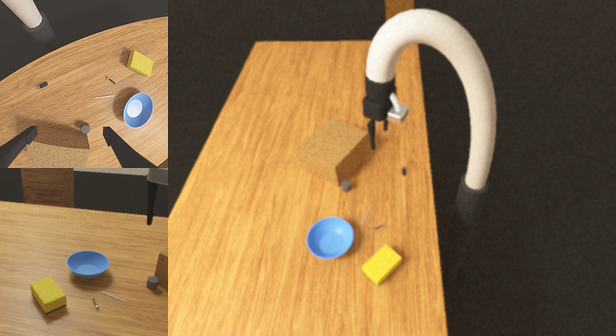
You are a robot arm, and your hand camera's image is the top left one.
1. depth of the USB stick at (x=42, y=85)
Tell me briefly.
The USB stick at (x=42, y=85) is at a depth of 0.316 m.
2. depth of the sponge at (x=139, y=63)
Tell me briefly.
The sponge at (x=139, y=63) is at a depth of 0.311 m.
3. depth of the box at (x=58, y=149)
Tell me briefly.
The box at (x=58, y=149) is at a depth of 0.239 m.
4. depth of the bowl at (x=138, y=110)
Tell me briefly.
The bowl at (x=138, y=110) is at a depth of 0.353 m.
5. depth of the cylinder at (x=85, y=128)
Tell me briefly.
The cylinder at (x=85, y=128) is at a depth of 0.314 m.
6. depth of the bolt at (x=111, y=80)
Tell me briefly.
The bolt at (x=111, y=80) is at a depth of 0.335 m.
